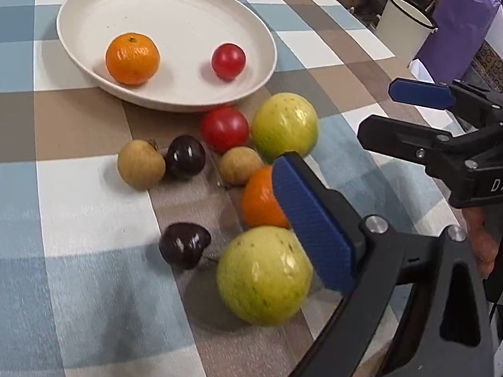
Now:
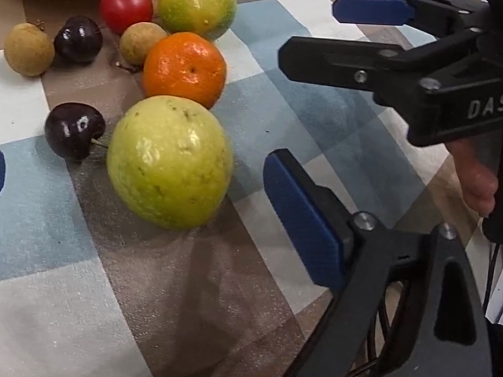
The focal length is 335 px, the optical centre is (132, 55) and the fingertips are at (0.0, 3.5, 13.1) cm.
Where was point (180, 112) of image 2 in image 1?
[286, 245]
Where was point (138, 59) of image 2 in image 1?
[235, 181]
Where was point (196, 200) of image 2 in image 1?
[288, 309]
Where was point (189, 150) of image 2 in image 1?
[291, 275]
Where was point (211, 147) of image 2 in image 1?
[305, 272]
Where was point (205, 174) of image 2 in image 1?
[299, 291]
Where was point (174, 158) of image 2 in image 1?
[281, 281]
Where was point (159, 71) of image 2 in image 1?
[260, 200]
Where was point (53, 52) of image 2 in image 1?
[164, 171]
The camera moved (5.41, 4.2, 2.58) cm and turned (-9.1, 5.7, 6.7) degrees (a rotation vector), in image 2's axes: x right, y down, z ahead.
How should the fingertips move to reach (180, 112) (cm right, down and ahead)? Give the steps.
Same point in image 1: (286, 245)
Lens distortion: too large to triangulate
Estimated depth ≈ 13.4 cm
Right of the camera = (x - centre x) · depth / focal length = (180 - 132) · 13.4 / 335 = 1.9 cm
Down from the camera = (y - centre y) · depth / focal length = (112 - 55) · 13.4 / 335 = 2.3 cm
Offset = (right, down, depth) - fingertips = (1.9, 2.3, 13.4) - (0.0, 3.5, 13.1) = (1.9, -1.2, 0.3) cm
Would closing now pinch that exact spot? maybe
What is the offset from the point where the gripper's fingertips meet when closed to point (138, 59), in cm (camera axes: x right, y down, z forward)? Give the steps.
Same point in image 1: (235, 181)
Lens distortion: too large to triangulate
Estimated depth ≈ 20.7 cm
Right of the camera = (x - centre x) · depth / focal length = (138 - 132) · 20.7 / 335 = 0.4 cm
Down from the camera = (y - centre y) · depth / focal length = (59 - 55) · 20.7 / 335 = 0.2 cm
Offset = (right, down, depth) - fingertips = (0.4, 0.2, 20.7) - (0.0, 3.5, 13.1) = (0.4, -3.3, 7.6) cm
Would closing now pinch that exact spot? no
